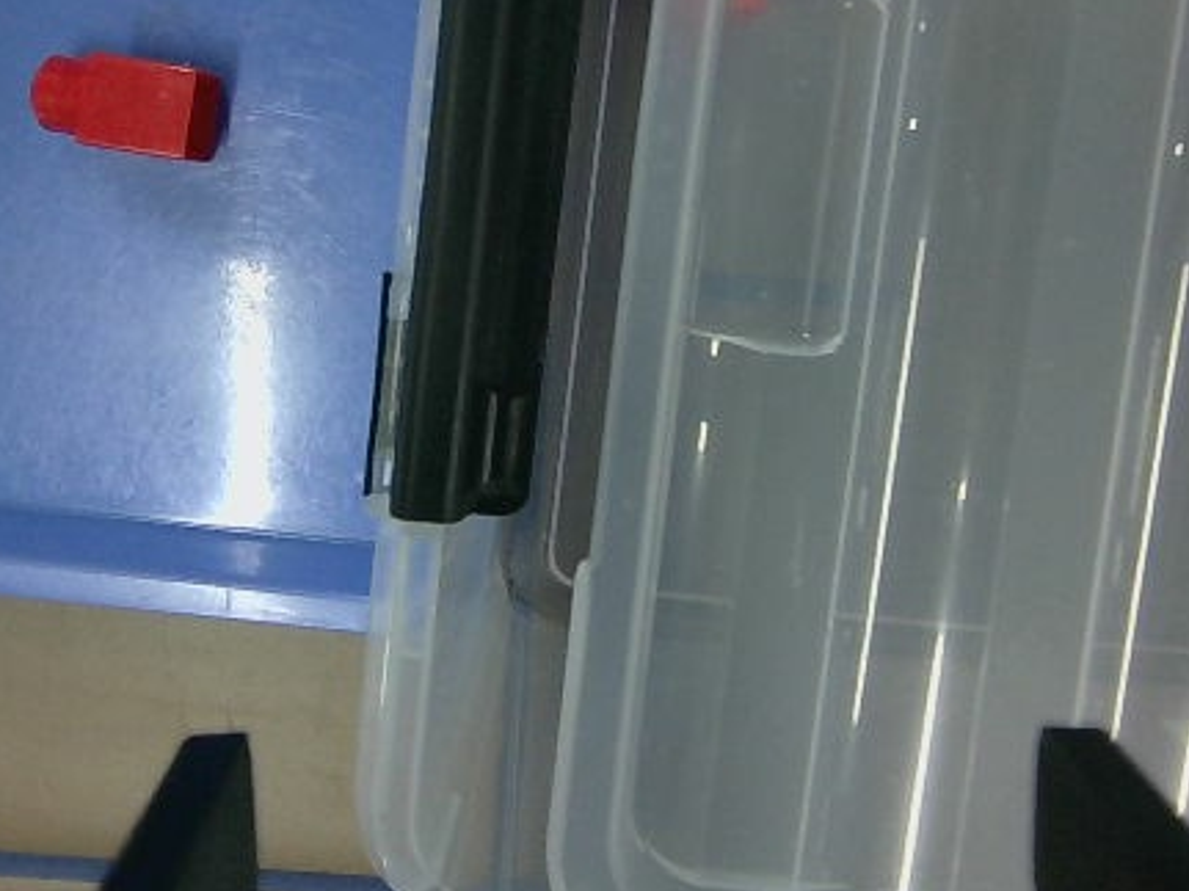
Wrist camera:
<question>How long is the red block at [114, 100] in reality?
[a] 90 mm
[b] 43 mm
[c] 63 mm</question>
<answer>c</answer>
